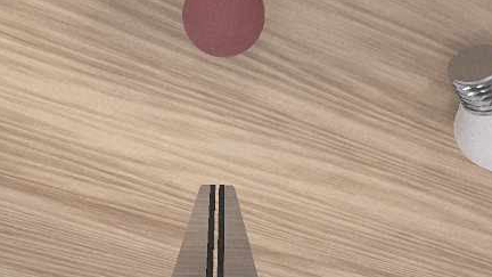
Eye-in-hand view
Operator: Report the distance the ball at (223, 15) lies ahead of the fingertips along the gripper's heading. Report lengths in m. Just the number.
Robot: 0.092
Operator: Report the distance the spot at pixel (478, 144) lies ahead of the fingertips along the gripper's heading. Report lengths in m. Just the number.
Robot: 0.094
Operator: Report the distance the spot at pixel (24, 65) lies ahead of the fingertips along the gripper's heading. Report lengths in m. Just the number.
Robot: 0.152
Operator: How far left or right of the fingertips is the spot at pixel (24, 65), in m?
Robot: 0.124 to the left
